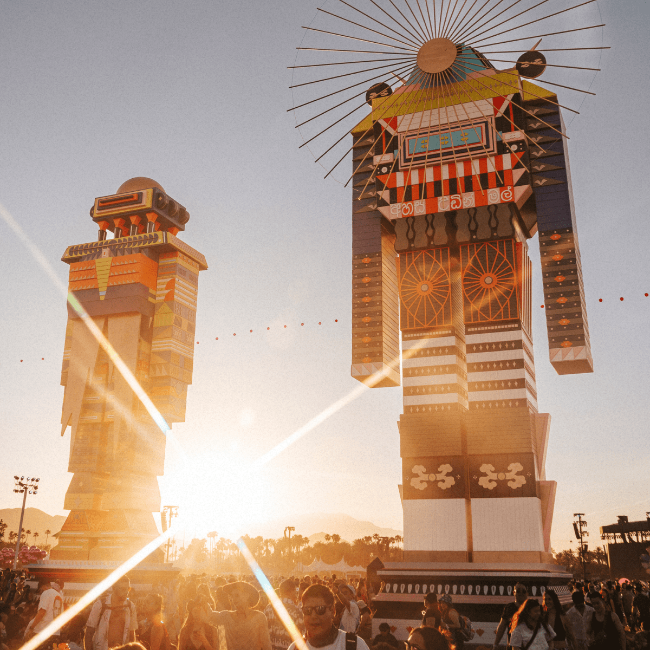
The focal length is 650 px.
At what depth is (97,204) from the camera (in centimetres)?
3862

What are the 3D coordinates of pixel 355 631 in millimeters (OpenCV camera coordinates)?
(573, 5737, 12156)

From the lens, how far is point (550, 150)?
2491 cm

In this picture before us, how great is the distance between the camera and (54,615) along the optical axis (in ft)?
36.1

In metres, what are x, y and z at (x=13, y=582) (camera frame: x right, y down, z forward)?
(-9.82, 8.11, 20.44)

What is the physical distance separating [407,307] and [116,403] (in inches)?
712

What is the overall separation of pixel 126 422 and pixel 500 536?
68.7 feet

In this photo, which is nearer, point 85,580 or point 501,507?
point 501,507

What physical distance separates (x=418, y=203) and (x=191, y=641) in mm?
21102

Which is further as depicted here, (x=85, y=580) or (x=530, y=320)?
(x=85, y=580)

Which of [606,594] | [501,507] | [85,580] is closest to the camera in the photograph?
[606,594]

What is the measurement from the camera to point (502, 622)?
28.3 feet

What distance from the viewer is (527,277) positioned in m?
25.4

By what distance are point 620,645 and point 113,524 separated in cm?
2868

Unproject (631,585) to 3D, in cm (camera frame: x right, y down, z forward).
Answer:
(1019, 864, 2155)

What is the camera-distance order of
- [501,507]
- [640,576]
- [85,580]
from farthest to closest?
[640,576]
[85,580]
[501,507]

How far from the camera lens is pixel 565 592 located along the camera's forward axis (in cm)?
2227

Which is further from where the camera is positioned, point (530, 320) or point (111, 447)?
point (111, 447)

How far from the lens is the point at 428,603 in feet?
28.6

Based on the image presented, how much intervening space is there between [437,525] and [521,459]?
375 centimetres

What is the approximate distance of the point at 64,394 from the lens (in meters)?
36.2

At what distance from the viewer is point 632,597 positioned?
1780 cm

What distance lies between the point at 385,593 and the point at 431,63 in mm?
17127
